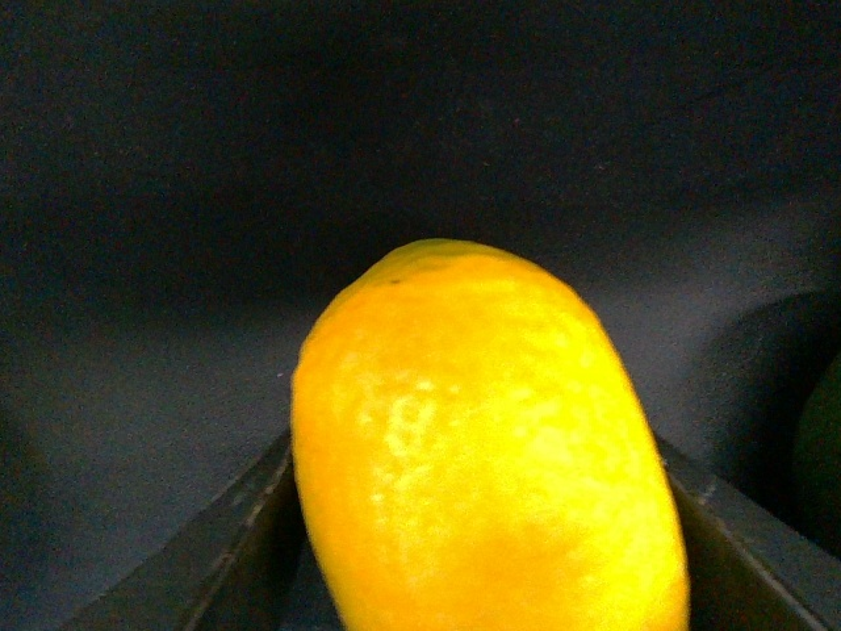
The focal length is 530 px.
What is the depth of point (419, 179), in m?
0.13
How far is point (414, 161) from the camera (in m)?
0.13
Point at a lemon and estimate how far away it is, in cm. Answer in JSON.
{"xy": [486, 447], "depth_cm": 6.3}
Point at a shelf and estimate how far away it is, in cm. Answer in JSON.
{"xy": [396, 130], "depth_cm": 13.2}
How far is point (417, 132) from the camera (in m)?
0.13
